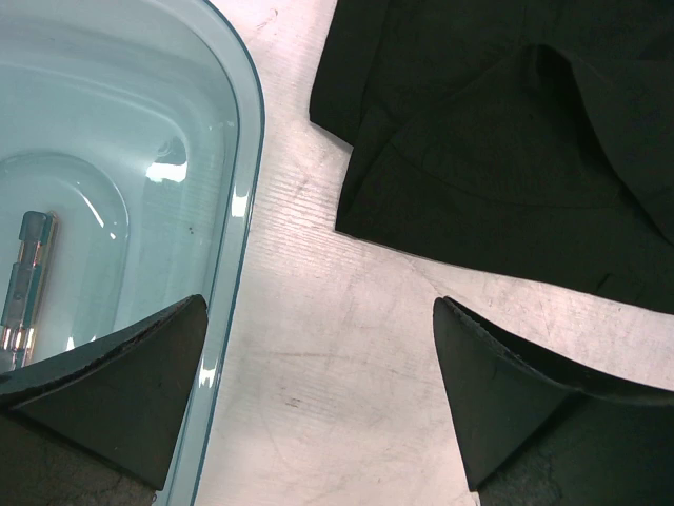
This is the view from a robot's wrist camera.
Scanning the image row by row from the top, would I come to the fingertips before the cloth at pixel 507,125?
no

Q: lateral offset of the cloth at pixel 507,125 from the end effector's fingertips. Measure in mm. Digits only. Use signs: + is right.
125

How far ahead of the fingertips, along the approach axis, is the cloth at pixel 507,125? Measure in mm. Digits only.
180

